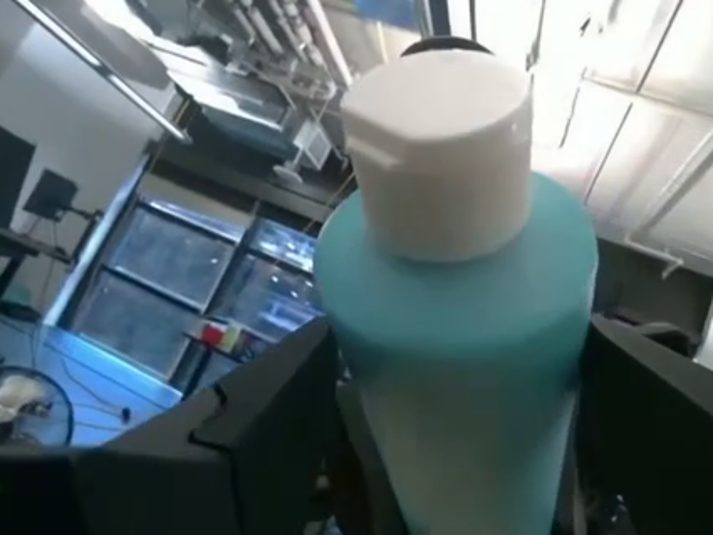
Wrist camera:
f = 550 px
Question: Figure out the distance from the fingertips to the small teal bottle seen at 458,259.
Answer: ~0.032 m

